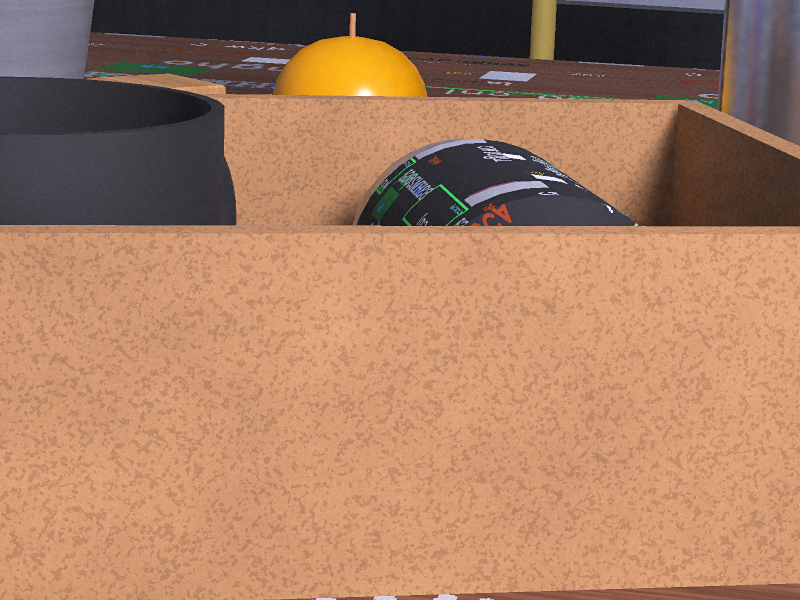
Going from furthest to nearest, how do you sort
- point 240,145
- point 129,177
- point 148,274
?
point 240,145
point 129,177
point 148,274

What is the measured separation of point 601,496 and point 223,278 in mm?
91

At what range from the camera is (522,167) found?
0.51m

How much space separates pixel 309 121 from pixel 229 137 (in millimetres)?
23

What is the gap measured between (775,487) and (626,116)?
200 millimetres

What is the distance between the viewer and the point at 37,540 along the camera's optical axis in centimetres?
40.3

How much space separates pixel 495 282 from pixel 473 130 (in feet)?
0.64

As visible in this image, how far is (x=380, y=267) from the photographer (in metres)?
0.40

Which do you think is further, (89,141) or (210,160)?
(210,160)

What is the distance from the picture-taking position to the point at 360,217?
1.804 feet

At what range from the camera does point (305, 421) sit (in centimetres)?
40.7

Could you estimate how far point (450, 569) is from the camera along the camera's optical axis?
420mm

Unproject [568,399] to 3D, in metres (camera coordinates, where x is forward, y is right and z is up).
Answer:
(0.416, 0.034, -0.020)

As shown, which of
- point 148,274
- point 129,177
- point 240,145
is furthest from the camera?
point 240,145

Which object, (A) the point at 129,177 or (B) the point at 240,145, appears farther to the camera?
(B) the point at 240,145

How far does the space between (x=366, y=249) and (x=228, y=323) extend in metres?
0.03

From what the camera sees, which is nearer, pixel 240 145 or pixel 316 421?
pixel 316 421

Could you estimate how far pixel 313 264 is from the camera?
1.312 ft

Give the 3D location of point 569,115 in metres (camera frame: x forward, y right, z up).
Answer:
(0.602, 0.049, 0.054)

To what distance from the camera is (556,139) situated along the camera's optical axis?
0.60 metres

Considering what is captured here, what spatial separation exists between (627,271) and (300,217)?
0.20 m

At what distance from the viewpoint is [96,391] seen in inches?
15.68

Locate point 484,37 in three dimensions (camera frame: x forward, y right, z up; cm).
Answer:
(358.0, 14.7, 45.5)
